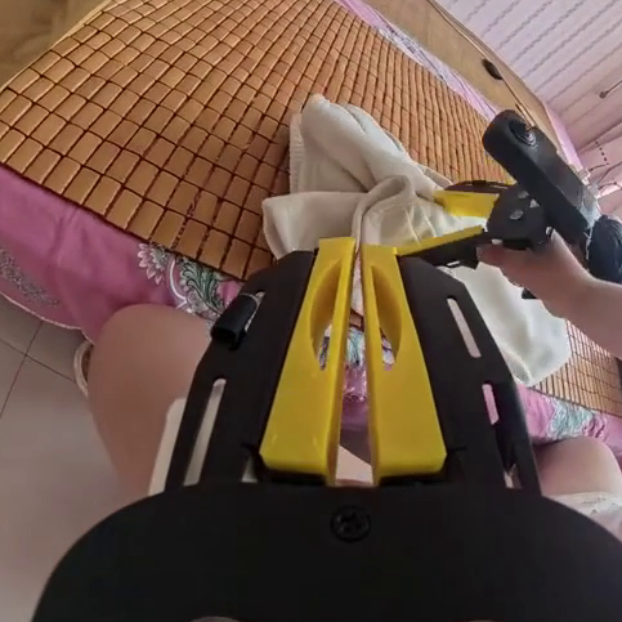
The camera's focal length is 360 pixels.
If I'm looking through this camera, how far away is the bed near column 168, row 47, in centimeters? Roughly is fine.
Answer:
38 centimetres.
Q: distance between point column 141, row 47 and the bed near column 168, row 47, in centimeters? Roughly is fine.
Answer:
4 centimetres.
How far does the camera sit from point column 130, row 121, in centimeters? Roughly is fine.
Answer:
33 centimetres.
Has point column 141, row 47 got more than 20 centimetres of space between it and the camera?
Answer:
Yes.
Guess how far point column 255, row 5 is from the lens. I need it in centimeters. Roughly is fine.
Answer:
51 centimetres.
